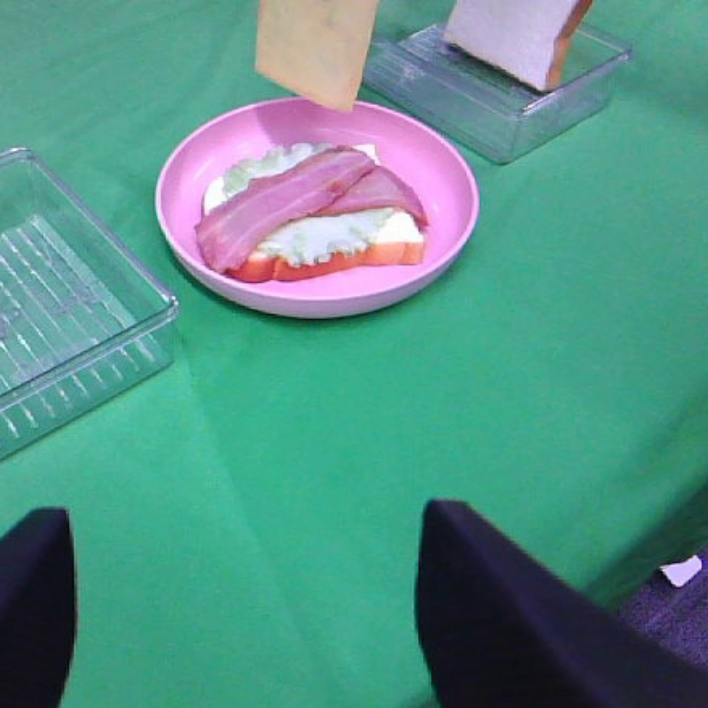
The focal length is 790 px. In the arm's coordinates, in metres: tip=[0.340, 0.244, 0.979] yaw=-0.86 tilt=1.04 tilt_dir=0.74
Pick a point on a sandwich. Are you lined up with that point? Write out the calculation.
Sandwich: pixel (306, 209)
Going straight down, the gripper lands: below the image
Offset right in the image ≈ 0.038 m
Offset up in the image ≈ 0.339 m
Image right, in the arm's axes = (cos(yaw), sin(yaw)) = (cos(-0.86), sin(-0.86)) = (0.652, -0.758)
Image up, in the arm's axes = (-sin(yaw), cos(yaw)) = (0.758, 0.652)
Move = offset right × image right + offset up × image up = 0.038 × (0.652, -0.758) + 0.339 × (0.758, 0.652) = (0.282, 0.192) m
New position = tip + move = (0.340, 0.244) + (0.282, 0.192) = (0.622, 0.436) m
Distance to move = √(0.282² + 0.192²) = 0.341 m
Lined up (within 0.02 m)? 0.341 ≥ 0.02, so no
